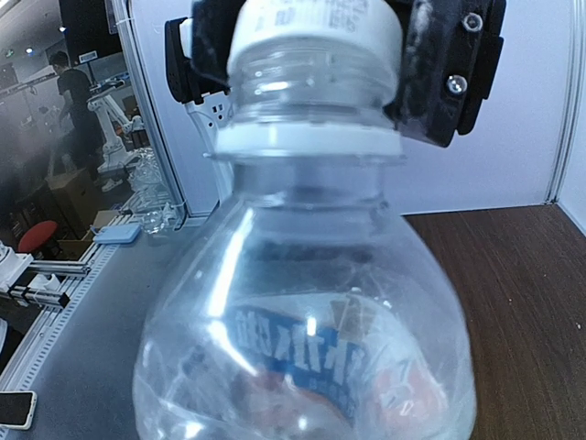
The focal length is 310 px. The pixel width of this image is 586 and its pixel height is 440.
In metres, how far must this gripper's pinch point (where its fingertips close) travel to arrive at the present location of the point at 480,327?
0.441

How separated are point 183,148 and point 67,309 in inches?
18.61

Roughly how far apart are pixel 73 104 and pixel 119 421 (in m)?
2.909

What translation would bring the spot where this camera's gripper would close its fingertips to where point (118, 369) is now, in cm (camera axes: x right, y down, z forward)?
(-30.6, 20.4, 33.3)

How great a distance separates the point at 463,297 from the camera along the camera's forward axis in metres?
0.462

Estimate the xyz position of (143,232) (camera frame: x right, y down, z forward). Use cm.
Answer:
(-42.0, 3.9, 77.6)

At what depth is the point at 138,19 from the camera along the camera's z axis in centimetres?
51.6

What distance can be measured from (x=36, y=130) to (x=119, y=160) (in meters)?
2.054

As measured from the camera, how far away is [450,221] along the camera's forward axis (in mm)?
635

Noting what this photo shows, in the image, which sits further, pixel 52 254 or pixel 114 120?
pixel 52 254

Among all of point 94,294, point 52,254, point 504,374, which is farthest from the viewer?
point 52,254

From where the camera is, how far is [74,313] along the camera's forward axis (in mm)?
545

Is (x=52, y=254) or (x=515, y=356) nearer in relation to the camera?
(x=515, y=356)

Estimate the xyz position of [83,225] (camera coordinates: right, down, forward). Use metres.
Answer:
(-1.865, 0.069, 2.273)

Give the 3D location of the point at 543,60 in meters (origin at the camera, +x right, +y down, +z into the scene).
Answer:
(0.557, -0.357, 0.485)

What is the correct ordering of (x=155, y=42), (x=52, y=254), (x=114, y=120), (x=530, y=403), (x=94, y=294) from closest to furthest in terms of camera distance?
(x=530, y=403), (x=155, y=42), (x=94, y=294), (x=114, y=120), (x=52, y=254)

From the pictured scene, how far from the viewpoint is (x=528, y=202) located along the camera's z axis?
2.261 ft

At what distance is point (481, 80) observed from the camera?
0.335 ft

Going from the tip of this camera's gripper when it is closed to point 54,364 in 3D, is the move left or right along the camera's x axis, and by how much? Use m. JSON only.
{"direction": "left", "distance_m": 0.475}

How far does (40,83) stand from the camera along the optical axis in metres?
2.107

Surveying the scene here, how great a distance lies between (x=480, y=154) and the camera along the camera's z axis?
2.076 ft

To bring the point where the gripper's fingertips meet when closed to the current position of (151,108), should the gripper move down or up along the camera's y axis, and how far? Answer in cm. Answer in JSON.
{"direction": "up", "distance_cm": 30.6}

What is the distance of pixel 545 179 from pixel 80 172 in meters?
3.244

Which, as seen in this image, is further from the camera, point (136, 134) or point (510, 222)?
point (136, 134)

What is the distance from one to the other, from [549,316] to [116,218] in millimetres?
1121

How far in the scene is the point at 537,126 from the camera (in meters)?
0.574

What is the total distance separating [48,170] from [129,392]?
2.910 m
